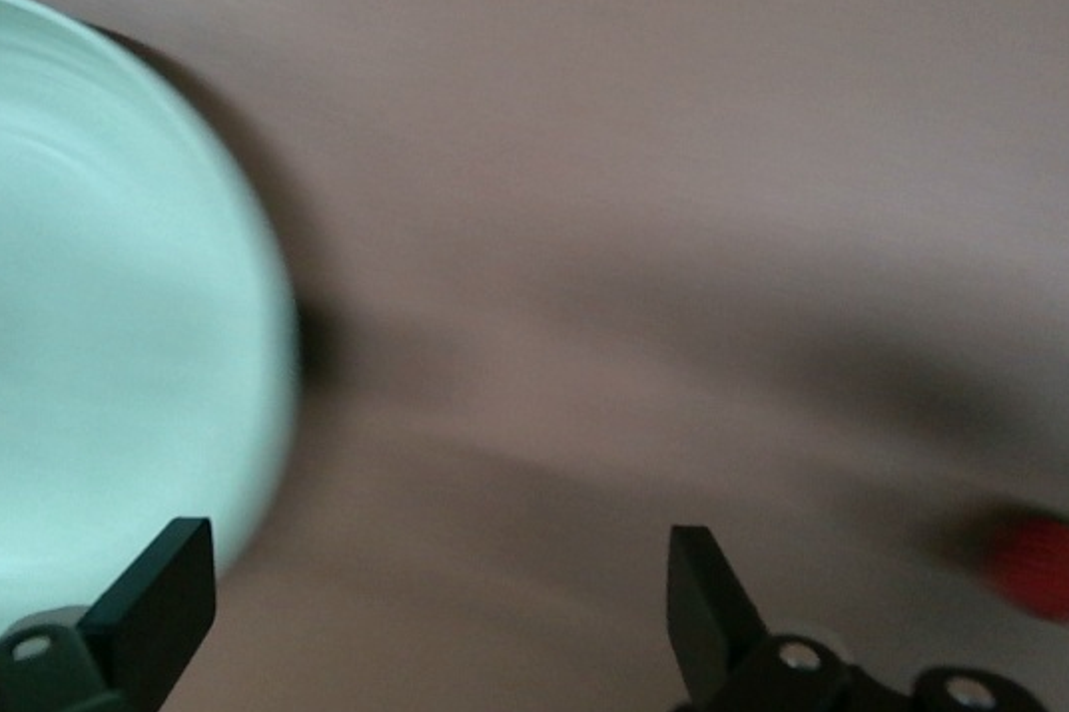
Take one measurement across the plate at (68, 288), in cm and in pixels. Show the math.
Physical size ≈ 17.6 cm
Edge pixels: (71, 20), (71, 605)
Size in the image = 605 - 20 = 585 px
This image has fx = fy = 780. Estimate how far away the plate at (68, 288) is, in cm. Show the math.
Depth = focal length · physical size / size in the image = 780 · 17.6 / 585 = 23.5 cm
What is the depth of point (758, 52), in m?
0.223
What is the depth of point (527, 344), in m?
0.238
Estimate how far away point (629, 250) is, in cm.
23.3
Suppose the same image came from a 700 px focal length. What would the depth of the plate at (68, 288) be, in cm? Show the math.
Depth = focal length · physical size / size in the image = 700 · 17.6 / 585 = 21.1 cm
